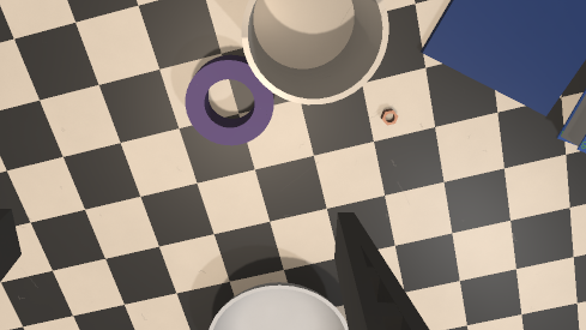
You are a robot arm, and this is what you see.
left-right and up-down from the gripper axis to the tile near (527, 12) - right 0.19 m, up 0.03 m
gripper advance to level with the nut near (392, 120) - 0.19 m
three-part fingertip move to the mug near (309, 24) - right 0.05 m, up 0.02 m, forward 0.19 m
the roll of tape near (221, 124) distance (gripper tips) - 0.18 m
